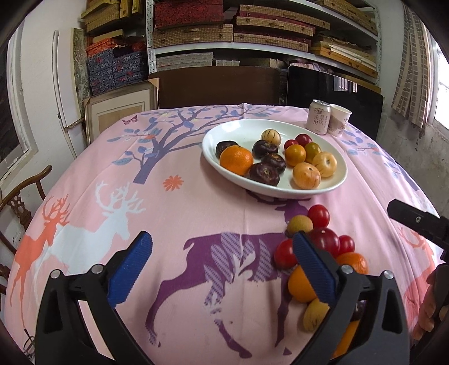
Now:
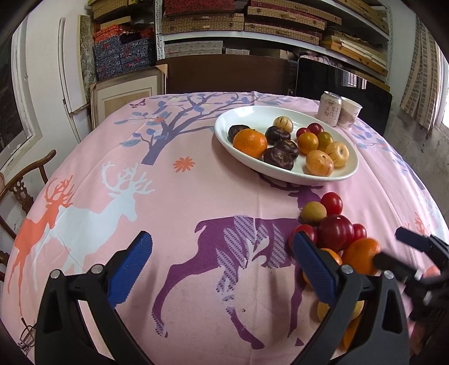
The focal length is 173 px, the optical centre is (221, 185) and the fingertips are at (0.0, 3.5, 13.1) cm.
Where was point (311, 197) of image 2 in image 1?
[298, 210]
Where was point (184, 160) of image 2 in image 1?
[173, 179]
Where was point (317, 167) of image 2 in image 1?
[303, 180]
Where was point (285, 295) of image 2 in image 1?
[271, 307]
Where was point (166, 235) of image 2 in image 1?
[156, 253]
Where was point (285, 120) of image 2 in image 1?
[272, 133]
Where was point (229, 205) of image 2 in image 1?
[216, 222]
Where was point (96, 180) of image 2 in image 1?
[90, 199]
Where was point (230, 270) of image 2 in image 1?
[217, 285]
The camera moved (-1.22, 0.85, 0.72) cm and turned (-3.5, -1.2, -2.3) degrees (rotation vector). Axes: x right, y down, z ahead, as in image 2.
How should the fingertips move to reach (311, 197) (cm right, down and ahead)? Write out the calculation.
Same point in image 1: (298, 210)
Lens distortion: too large to triangulate
Depth ≈ 20.3 cm
Right of the camera ≈ 11.6 cm
Down from the camera ≈ 1.6 cm
Offset = (right, down, depth) − fingertips = (11.6, 1.6, 20.3) − (0.0, 3.5, 13.1) = (11.6, -1.9, 7.2) cm
Between the fingers? no
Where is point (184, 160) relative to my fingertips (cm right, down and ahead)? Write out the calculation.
Same point in image 1: (173, 179)
Lens distortion: small
With the camera's turn undone = (173, 179) rotated by (3.5, 1.2, 2.3) degrees = (177, 167)
Disparity in x = 177 − 184 = -7 px, too small to triangulate
Depth ≈ 25.2 cm
Right of the camera ≈ -5.6 cm
Down from the camera ≈ -3.6 cm
Offset = (right, down, depth) − fingertips = (-5.6, -3.6, 25.2) − (0.0, 3.5, 13.1) = (-5.6, -7.1, 12.1) cm
Between the fingers? no
